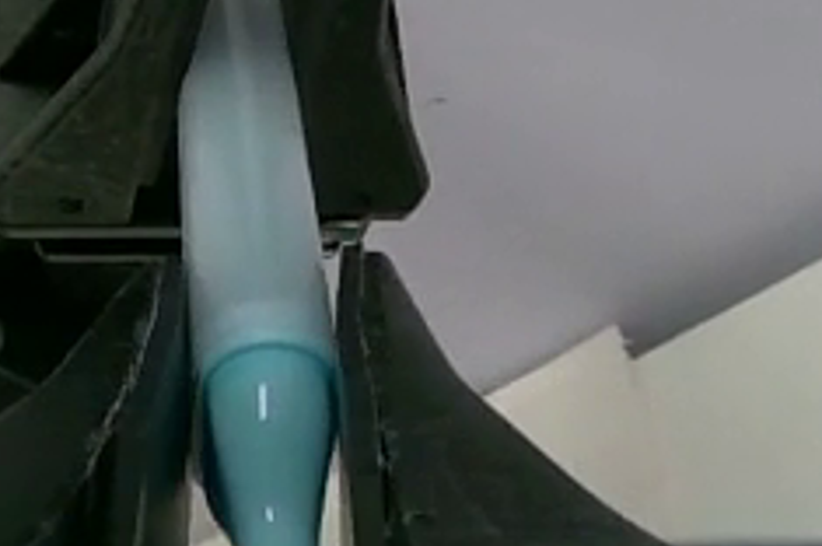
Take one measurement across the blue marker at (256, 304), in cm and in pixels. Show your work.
Real size ≈ 1.4 cm
Edges: (189, 311), (328, 297)
Apparent size = √((328 − 189)² + (311 − 297)²) = 140 px
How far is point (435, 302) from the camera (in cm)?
69.2
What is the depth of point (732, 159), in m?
0.649
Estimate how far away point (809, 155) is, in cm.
64.5
